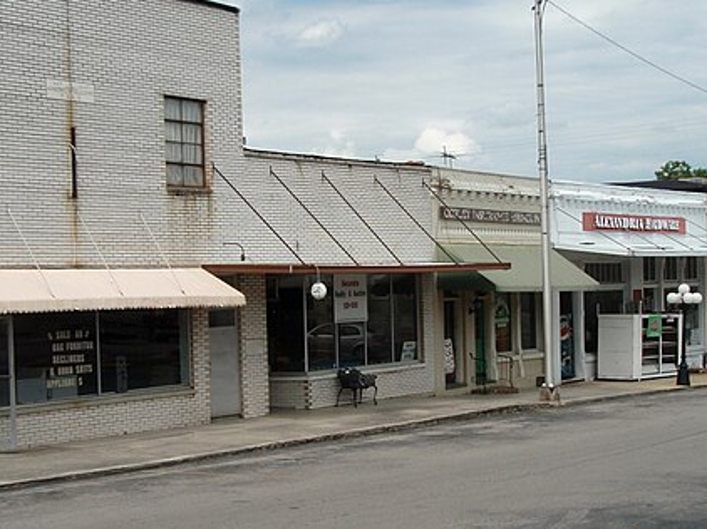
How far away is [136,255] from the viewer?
2207 centimetres

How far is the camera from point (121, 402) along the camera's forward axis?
21.7 meters

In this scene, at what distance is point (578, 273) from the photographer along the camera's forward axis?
2984 centimetres

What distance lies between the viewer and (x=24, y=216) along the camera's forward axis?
67.2ft

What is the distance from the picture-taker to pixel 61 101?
21.2m

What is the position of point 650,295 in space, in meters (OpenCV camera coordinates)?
(8.41, 0.87, 34.89)

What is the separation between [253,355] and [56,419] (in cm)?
466

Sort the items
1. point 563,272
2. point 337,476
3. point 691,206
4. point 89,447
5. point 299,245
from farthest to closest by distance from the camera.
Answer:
point 691,206
point 563,272
point 299,245
point 89,447
point 337,476

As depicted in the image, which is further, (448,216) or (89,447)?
(448,216)

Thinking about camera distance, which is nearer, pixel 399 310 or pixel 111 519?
pixel 111 519

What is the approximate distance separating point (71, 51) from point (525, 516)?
1241cm

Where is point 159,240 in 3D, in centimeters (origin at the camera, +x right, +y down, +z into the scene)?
(-337, -42, 2247)

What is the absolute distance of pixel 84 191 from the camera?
21380mm

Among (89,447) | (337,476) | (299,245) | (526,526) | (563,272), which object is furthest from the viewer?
(563,272)

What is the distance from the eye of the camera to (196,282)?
2199 centimetres

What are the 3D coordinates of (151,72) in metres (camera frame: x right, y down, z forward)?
(-3.52, -3.36, 22.67)

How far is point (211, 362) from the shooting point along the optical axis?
23.9 m

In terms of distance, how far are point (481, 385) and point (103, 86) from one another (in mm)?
11831

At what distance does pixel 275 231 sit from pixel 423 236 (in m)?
4.62

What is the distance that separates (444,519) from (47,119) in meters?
11.3

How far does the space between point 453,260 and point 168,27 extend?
329 inches

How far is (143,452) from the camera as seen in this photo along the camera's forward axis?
19331 mm
